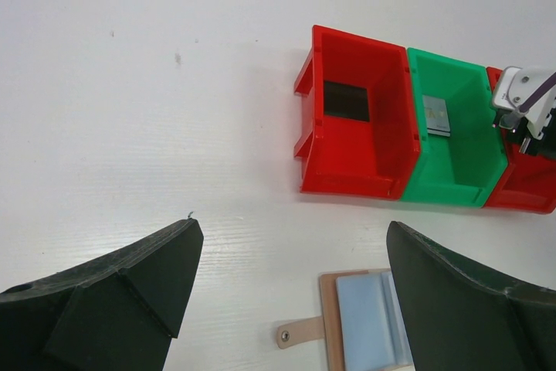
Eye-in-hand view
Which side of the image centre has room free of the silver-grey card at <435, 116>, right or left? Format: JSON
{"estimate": "left"}
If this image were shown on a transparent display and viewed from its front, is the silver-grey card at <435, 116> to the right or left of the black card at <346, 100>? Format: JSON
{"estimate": "right"}
